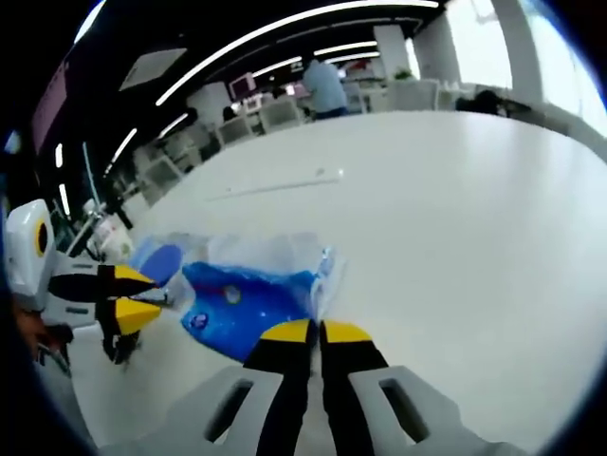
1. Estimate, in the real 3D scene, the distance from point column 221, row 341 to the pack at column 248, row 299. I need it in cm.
4.3 cm
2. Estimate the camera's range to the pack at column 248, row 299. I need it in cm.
15.1 cm
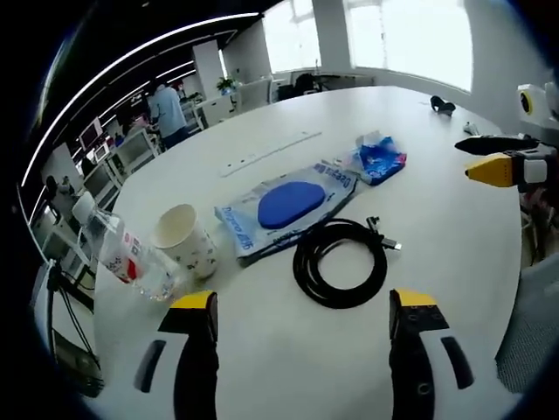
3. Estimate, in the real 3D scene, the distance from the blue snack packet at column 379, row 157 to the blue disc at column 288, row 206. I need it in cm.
21.3 cm
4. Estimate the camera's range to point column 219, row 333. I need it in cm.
16.2 cm
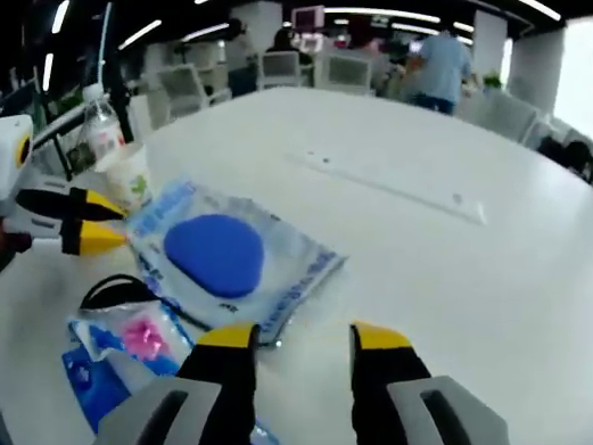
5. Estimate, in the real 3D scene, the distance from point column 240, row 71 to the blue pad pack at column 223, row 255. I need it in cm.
335.0 cm
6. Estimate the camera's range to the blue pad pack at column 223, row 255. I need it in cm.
19.8 cm
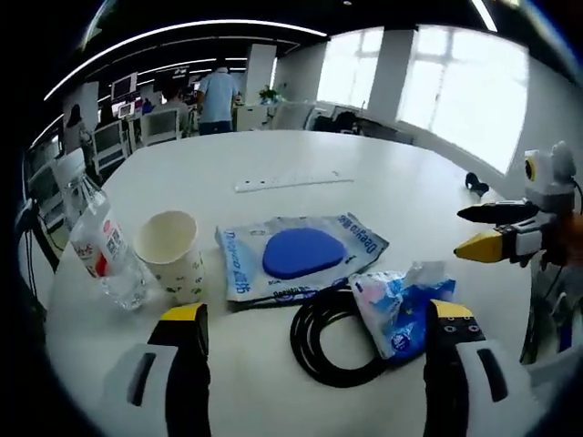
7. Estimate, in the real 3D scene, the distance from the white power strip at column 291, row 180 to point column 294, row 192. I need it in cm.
5.5 cm
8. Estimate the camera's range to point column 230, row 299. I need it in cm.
16.8 cm
